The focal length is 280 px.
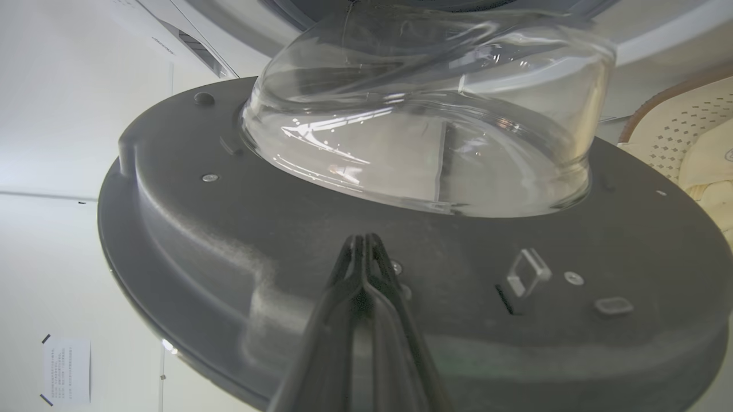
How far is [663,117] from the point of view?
1.117 ft

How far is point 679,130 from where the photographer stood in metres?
0.337
